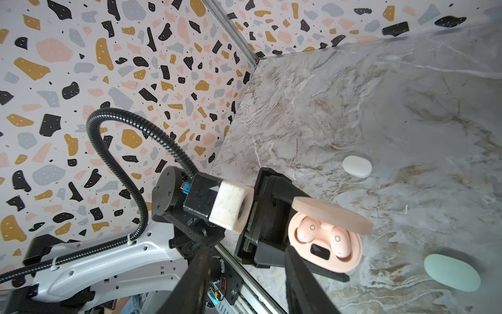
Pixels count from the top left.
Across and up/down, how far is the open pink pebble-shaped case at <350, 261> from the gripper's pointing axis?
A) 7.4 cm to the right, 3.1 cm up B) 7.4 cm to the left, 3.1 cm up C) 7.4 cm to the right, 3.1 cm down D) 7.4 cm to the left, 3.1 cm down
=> C
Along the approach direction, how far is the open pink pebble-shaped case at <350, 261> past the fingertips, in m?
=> 0.017 m
